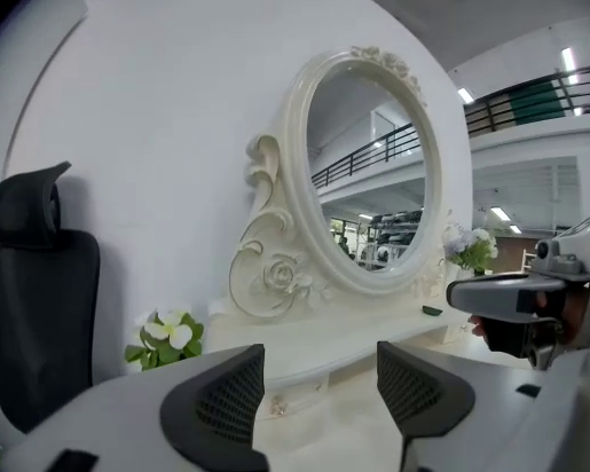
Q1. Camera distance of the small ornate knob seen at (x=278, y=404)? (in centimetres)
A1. about 17.9 centimetres

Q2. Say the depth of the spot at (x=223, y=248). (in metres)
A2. about 0.346 metres

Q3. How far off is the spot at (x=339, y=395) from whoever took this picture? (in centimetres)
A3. about 21.2 centimetres

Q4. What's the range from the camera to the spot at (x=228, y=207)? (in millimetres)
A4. about 348 millimetres

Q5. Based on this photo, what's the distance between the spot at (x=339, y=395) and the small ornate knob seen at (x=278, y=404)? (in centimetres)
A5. about 10.8 centimetres

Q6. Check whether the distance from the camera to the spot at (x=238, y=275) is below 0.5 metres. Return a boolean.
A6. true

